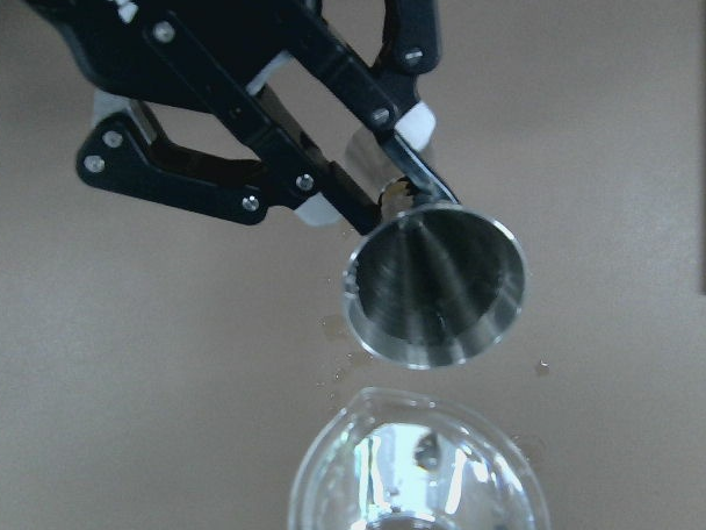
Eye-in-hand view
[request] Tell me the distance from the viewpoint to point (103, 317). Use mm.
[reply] 400 millimeters
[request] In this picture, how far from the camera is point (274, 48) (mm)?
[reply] 141 millimeters
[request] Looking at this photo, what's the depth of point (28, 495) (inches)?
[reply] 17.2 inches
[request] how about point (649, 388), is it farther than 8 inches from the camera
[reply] Yes
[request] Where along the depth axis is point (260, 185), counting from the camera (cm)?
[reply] 16.3 centimeters
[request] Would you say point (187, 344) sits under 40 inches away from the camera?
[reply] Yes
